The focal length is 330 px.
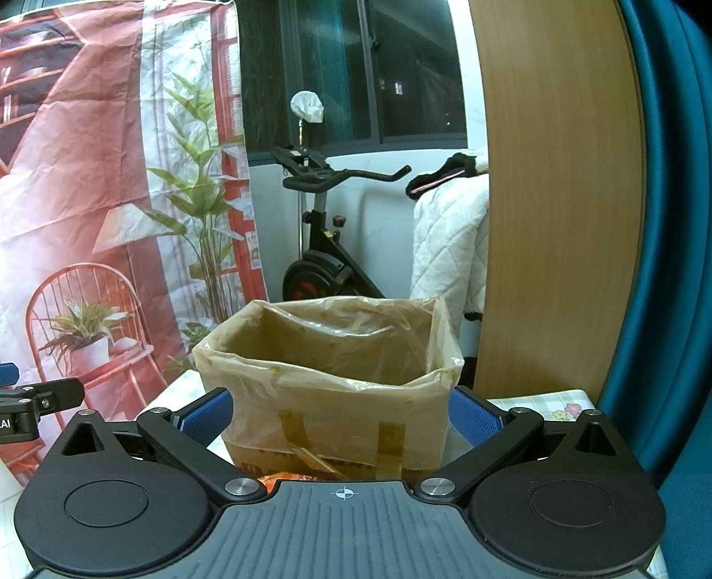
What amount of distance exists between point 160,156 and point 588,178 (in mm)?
1144

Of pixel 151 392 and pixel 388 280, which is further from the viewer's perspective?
pixel 388 280

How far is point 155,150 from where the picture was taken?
2.800 feet

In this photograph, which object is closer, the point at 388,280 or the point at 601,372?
the point at 601,372

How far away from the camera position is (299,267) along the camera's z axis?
4.948 ft

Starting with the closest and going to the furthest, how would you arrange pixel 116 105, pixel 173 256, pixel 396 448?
pixel 396 448 → pixel 116 105 → pixel 173 256

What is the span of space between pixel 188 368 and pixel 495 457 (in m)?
1.243

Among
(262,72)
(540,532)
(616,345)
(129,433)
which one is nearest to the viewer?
(540,532)

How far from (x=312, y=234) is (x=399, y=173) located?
0.458 m

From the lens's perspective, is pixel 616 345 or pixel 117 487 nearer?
pixel 117 487

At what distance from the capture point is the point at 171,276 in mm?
1020

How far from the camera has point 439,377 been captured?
1.011 ft

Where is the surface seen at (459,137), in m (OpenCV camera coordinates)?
(0.487, -0.724, 1.177)

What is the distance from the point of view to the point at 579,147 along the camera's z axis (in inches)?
16.67

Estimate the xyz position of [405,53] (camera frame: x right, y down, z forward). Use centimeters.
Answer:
(29.7, -121.8, 119.3)

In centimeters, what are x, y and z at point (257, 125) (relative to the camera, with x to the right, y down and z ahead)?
(-47.0, -104.9, 161.4)

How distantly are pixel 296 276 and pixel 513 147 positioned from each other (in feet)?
3.877

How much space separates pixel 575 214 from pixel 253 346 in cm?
60.7

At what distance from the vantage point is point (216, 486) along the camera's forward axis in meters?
0.056

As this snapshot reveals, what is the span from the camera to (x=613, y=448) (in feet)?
0.190

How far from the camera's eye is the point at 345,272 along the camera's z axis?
1355mm

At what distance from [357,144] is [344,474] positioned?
1.583 m

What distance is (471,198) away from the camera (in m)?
0.765
